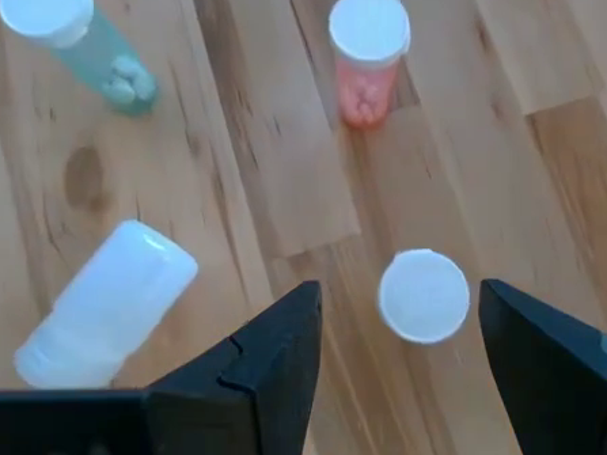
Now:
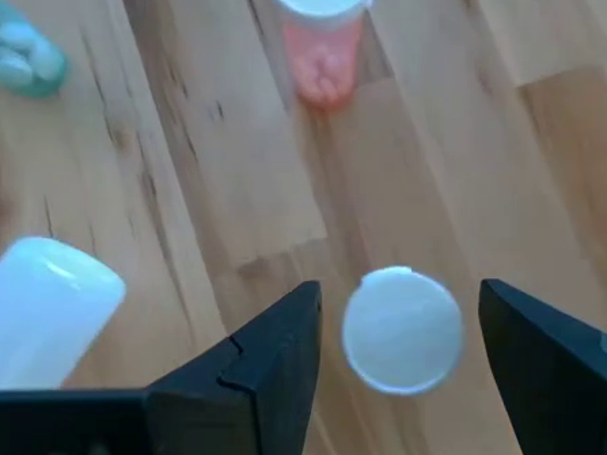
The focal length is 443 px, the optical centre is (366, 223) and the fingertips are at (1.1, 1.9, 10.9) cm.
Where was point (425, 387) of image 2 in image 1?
[440, 339]
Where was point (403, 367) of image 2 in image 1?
[425, 324]
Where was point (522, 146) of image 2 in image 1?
[528, 164]
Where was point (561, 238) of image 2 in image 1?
[559, 241]
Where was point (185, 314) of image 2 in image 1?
[243, 290]
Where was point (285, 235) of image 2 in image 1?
[327, 231]
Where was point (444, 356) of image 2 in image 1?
[455, 319]
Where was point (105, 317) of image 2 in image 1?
[180, 290]
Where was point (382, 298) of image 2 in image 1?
[410, 272]
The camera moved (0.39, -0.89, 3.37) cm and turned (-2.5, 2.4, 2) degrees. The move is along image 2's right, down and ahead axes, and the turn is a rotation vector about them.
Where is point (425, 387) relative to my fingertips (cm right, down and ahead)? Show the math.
In image 1: (440, 339)
Lens distortion: small
With the camera's turn undone = (440, 339) rotated by (2.5, -2.4, -2) degrees = (424, 316)
Parallax in y = 316 - 387 = -71 px
Pixels from centre = 316 - 223 = 93 px
Depth = (focal length * move down - pixels from centre * move ahead) / parallax = (443 * (-0.89) - 93 * 3.37) / (-71) = (-394.27 - 313.41) / (-71) = -707.68 / (-71) = 10.0 cm
Right of the camera = (x - centre x) * depth / focal length = (425 - 366) * 10.0 / 443 = 1.3 cm
Down from the camera = (y - centre y) * depth / focal length = (387 - 223) * 10.0 / 443 = 3.7 cm
From the fingertips = (right, down, depth) - fingertips = (1.3, 3.7, 10.0) - (1.1, 1.9, 10.9) = (0.2, 1.8, -0.9) cm
Is that point where the fingertips would close? maybe
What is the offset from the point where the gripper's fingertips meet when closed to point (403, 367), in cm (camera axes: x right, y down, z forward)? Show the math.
In image 1: (425, 324)
Lens distortion: small
With the camera's turn undone = (425, 324) rotated by (2.5, -2.4, -2) degrees = (409, 302)
Parallax in y = 302 - 367 = -65 px
Pixels from centre = 302 - 223 = 79 px
Depth = (focal length * move down - pixels from centre * move ahead) / parallax = (443 * (-0.89) - 79 * 3.37) / (-65) = (-394.27 - 266.23) / (-65) = -660.5 / (-65) = 10.2 cm
Right of the camera = (x - centre x) * depth / focal length = (403 - 366) * 10.2 / 443 = 0.9 cm
Down from the camera = (y - centre y) * depth / focal length = (367 - 223) * 10.2 / 443 = 3.3 cm
From the fingertips = (right, down, depth) - fingertips = (0.9, 3.3, 10.2) - (1.1, 1.9, 10.9) = (-0.2, 1.4, -0.7) cm
Is that point where the fingertips would close? maybe
